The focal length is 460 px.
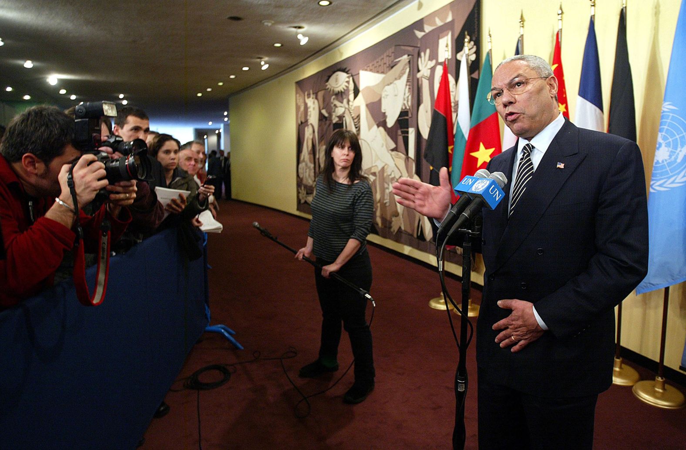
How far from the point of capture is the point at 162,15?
6.50m

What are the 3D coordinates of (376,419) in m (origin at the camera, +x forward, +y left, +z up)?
(2.38, -0.17, -1.01)

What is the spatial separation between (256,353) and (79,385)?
1.74 metres

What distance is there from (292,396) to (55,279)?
147 cm

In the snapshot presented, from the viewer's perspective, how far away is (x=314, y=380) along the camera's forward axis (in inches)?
111

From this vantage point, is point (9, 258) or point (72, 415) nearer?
point (9, 258)

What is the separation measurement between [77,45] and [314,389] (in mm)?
8258

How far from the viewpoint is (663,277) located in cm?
252

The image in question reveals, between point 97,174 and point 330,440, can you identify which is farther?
point 330,440

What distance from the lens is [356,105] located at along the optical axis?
730 cm

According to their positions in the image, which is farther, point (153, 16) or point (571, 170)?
point (153, 16)

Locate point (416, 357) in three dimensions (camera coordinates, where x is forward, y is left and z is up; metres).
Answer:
(3.14, -0.50, -0.91)

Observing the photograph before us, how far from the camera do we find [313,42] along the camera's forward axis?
8.10 meters

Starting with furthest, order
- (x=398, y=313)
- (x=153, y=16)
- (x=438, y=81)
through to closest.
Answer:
1. (x=153, y=16)
2. (x=438, y=81)
3. (x=398, y=313)

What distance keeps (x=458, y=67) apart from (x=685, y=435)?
3.77 m

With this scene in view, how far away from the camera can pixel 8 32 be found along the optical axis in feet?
23.9

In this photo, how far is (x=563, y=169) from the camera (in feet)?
3.99

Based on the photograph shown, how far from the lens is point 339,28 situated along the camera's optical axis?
720 centimetres

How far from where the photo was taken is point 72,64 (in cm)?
983

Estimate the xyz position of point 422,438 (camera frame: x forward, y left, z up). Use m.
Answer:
(2.23, -0.39, -1.03)

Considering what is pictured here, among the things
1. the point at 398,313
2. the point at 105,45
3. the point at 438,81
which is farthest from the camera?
the point at 105,45

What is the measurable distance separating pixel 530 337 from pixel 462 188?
45 centimetres

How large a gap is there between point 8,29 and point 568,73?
26.2 ft
